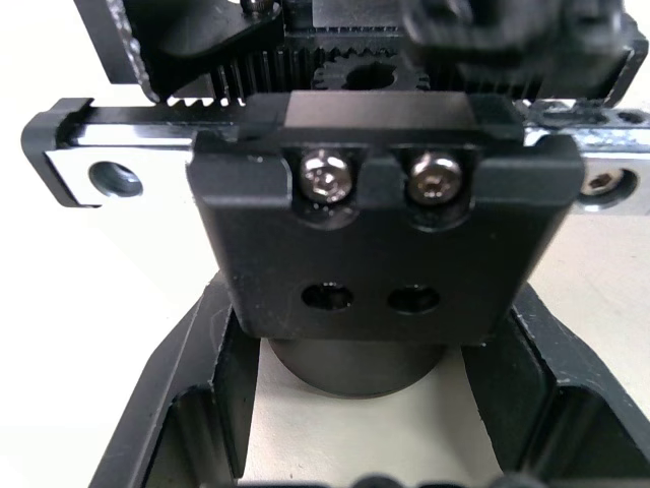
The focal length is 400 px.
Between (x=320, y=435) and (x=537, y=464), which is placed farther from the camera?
(x=320, y=435)

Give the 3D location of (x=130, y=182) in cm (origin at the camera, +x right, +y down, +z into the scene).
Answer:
(-3.2, -1.0, 6.7)

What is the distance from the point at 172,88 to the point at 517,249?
5.7cm

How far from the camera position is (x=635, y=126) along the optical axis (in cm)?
6.5

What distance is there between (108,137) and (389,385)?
0.233 ft

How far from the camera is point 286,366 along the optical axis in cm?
8.8

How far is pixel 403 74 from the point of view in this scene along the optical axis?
0.220 feet

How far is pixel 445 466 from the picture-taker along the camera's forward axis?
0.082 metres

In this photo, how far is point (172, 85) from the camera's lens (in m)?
0.064

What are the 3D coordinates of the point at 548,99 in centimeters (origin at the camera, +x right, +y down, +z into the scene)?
(4.0, -2.4, 7.0)

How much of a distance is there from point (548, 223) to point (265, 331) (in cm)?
4.3

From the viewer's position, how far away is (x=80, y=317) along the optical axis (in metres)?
0.102

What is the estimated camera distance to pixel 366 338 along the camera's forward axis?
6.2 centimetres

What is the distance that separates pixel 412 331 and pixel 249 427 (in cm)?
3.8

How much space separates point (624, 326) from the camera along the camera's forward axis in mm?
98

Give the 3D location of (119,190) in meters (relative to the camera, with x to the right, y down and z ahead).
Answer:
(-0.034, -0.008, 0.067)

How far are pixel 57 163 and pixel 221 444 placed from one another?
0.052 meters

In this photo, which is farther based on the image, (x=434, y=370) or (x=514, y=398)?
(x=434, y=370)

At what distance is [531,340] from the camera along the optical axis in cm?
6.4

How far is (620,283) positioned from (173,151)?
0.369 feet
